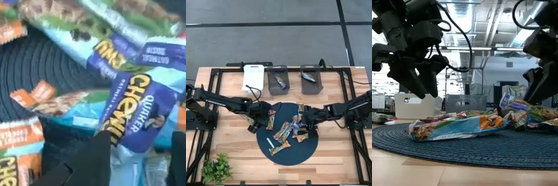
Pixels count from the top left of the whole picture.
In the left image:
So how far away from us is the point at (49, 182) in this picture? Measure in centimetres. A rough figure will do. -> 6 cm
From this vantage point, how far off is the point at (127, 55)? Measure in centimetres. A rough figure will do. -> 16 cm
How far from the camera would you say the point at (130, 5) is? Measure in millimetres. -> 168 mm
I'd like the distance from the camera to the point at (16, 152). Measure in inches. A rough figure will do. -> 5 in
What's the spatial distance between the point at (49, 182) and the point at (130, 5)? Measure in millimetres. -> 135 mm
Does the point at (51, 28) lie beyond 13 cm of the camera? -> yes
